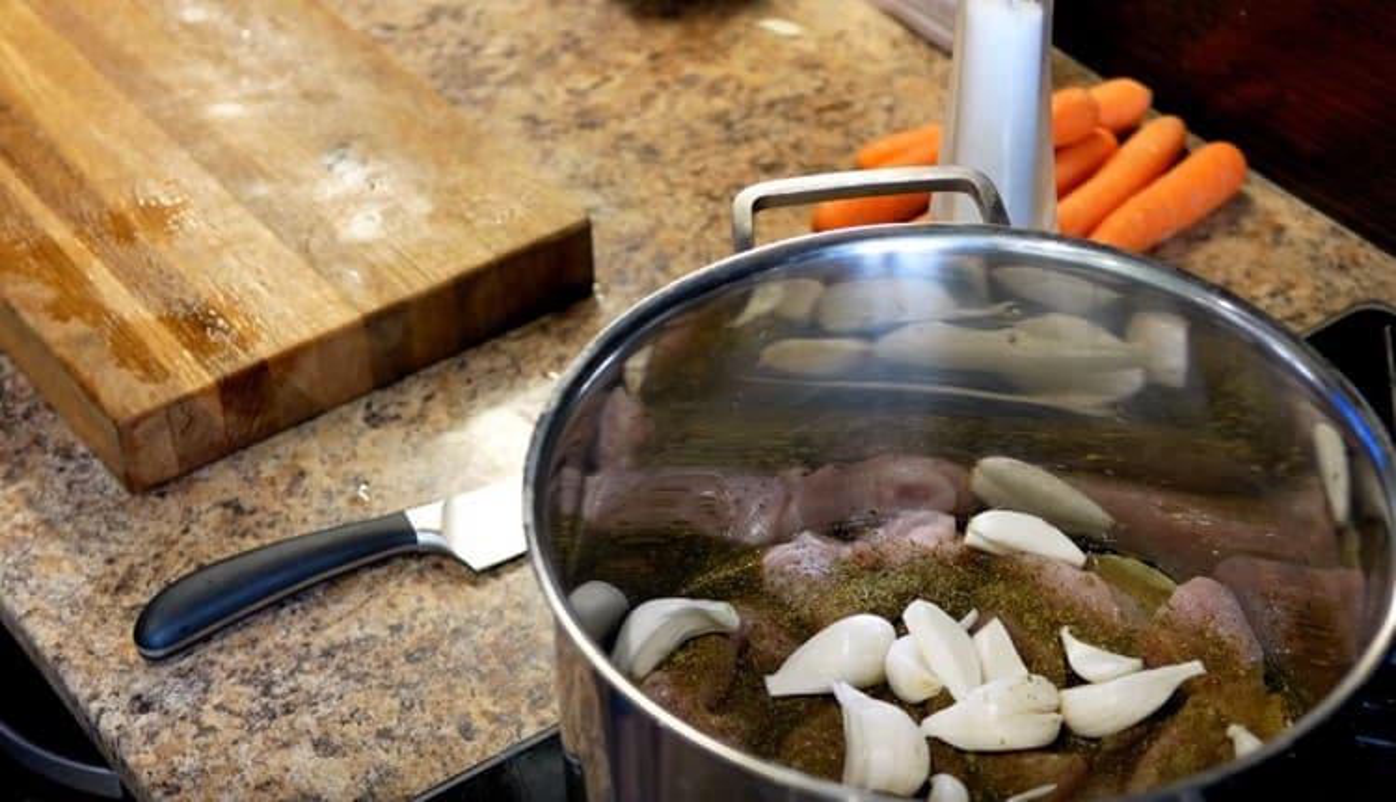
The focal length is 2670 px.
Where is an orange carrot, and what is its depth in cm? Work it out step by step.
Location: (1175, 198)
Endpoints: (1104, 242), (1244, 157)
Apparent size = sqrt((1244 - 1104)^2 + (242 - 157)^2) = 164 px
True size ≈ 6.7 cm
Distance = focal length * true size / apparent size = 2670 * 6.7 / 164 = 109.1 cm
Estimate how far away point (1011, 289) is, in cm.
85.2
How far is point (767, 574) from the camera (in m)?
0.905
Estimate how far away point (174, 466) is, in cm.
97.5
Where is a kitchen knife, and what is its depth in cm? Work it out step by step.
Location: (324, 559)
Endpoints: (138, 622), (518, 507)
Apparent size = sqrt((518 - 138)^2 + (622 - 507)^2) = 397 px
True size ≈ 13.7 cm
Distance = focal length * true size / apparent size = 2670 * 13.7 / 397 = 92.1 cm
